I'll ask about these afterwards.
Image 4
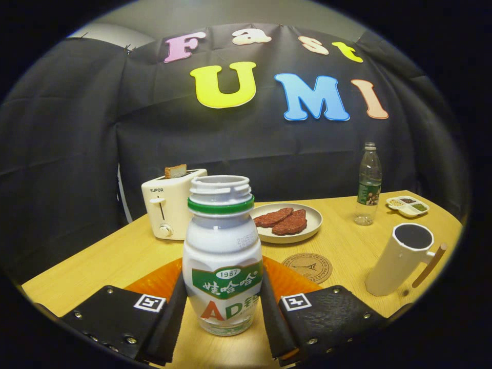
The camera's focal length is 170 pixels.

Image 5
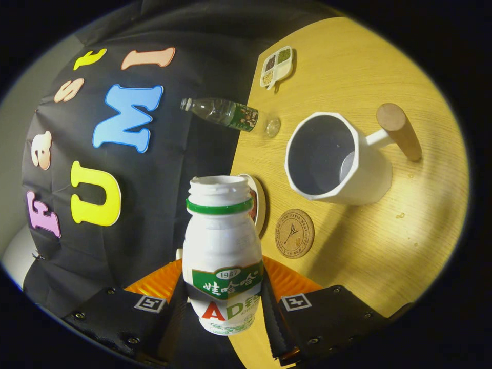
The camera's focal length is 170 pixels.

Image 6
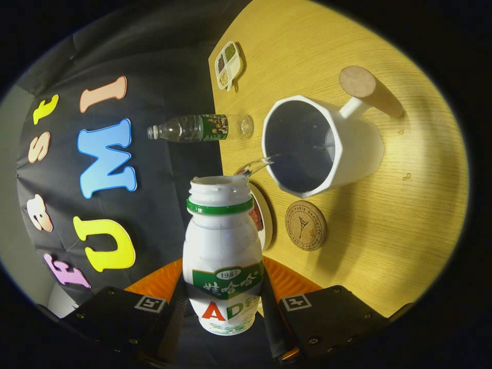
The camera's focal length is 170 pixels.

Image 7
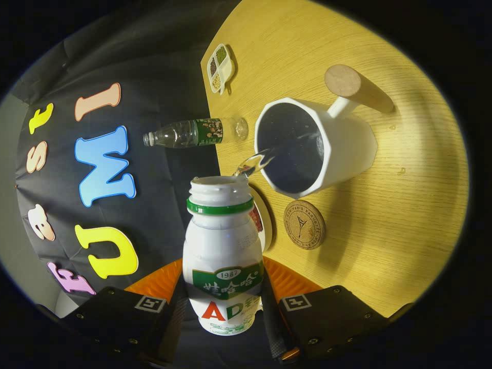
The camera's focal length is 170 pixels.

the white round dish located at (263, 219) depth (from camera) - 32.7 centimeters.
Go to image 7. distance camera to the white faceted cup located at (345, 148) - 9.6 centimeters.
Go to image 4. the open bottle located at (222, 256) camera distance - 8.8 centimeters.
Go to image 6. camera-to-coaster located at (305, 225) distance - 25.0 centimeters.
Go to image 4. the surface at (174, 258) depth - 28.6 centimeters.
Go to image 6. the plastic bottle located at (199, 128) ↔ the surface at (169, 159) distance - 37.9 centimeters.
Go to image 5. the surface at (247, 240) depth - 9.8 centimeters.
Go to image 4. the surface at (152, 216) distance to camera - 33.9 centimeters.
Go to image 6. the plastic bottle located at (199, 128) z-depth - 29.8 centimeters.
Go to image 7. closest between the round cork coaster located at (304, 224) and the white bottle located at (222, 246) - The white bottle.
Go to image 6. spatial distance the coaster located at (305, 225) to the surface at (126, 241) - 69.4 centimeters.
